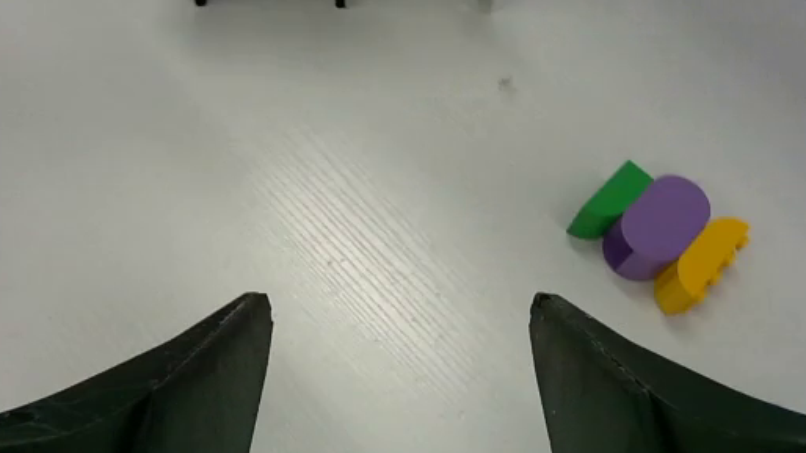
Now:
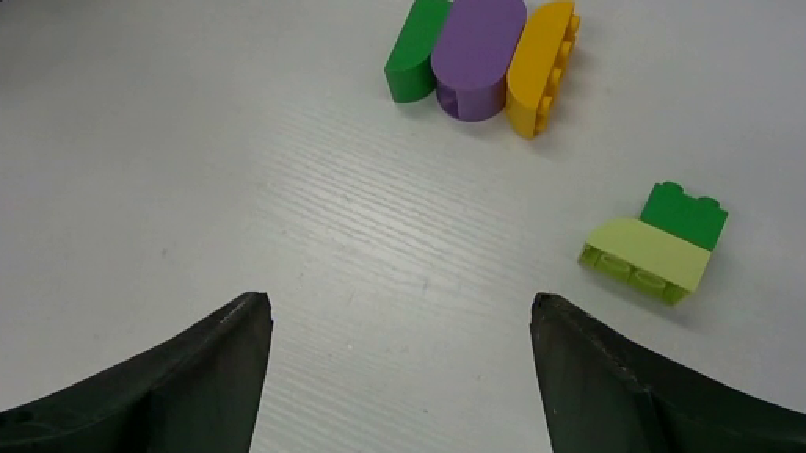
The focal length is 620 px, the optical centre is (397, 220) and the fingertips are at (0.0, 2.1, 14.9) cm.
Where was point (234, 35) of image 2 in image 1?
[453, 113]
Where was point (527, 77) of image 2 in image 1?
[694, 268]
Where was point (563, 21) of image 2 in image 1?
[736, 237]
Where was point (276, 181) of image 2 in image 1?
[446, 249]
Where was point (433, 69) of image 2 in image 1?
[620, 224]
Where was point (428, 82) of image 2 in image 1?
[602, 230]
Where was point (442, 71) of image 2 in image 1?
[628, 230]
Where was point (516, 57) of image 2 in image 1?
[691, 248]
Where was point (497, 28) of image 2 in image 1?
[682, 218]
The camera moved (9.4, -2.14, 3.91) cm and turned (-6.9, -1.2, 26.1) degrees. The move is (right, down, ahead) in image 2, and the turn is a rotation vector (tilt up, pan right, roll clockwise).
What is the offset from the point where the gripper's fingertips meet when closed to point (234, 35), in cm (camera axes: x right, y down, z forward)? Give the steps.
In image 1: (453, 113)
Lens distortion: small
Without the rotation = (453, 113) rotated by (6.9, 1.2, -26.1) degrees = (396, 19)
Disparity in x = 396 − 234 = 162 px
Pixels from centre = 396 − 397 = -1 px
Depth = (focal length × move right − pixels from centre × move ahead) ÷ disparity = (620 × 9.4 − (-1) × 3.91) ÷ 162 = (5828 − (-3.91)) ÷ 162 = 5831.91 ÷ 162 = 36.0 cm
Right of the camera = (x − centre x) × depth ÷ focal length = (234 − 397) × 36.0 ÷ 620 = -9.5 cm
Down from the camera = (y − centre y) × depth ÷ focal length = (35 − 220) × 36.0 ÷ 620 = -10.7 cm
From the fingertips = (right, down, depth) − fingertips = (-9.5, -10.7, 36.0) − (0.0, 2.1, 14.9) = (-9.5, -12.8, 21.1) cm
If I closed now, would that point be between the fingertips? no
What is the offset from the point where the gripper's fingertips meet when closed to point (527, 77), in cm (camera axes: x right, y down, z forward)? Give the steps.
In image 1: (694, 268)
Lens distortion: small
Without the rotation = (694, 268) rotated by (6.9, 1.2, -26.1) degrees = (687, 54)
Disparity in x = 687 − 527 = 160 px
Pixels from centre = 687 − 397 = 290 px
Depth = (focal length × move right − pixels from centre × move ahead) ÷ disparity = (620 × 9.4 − 290 × 3.91) ÷ 160 = (5828 − 1133.9) ÷ 160 = 4694.1 ÷ 160 = 29.3 cm
Right of the camera = (x − centre x) × depth ÷ focal length = (527 − 397) × 29.3 ÷ 620 = 6.1 cm
Down from the camera = (y − centre y) × depth ÷ focal length = (77 − 220) × 29.3 ÷ 620 = -6.8 cm
From the fingertips = (right, down, depth) − fingertips = (6.1, -6.8, 29.3) − (0.0, 2.1, 14.9) = (6.1, -8.9, 14.4) cm
If I closed now, would that point be between the fingertips? no
